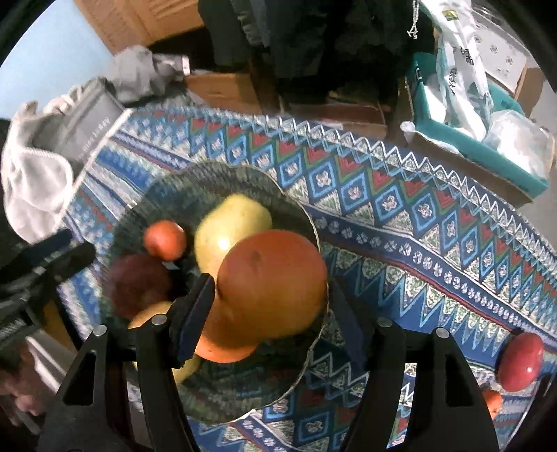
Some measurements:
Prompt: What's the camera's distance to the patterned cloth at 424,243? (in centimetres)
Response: I'd estimate 14.8 cm.

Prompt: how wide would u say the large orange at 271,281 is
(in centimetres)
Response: 6.1 cm, roughly.

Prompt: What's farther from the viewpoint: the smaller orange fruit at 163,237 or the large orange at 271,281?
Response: The smaller orange fruit sits farther back.

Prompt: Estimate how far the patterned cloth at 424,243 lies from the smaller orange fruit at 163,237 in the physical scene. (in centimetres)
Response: It comes to 24.3 cm.

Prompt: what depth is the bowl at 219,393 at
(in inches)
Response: The depth is 6.2 in.

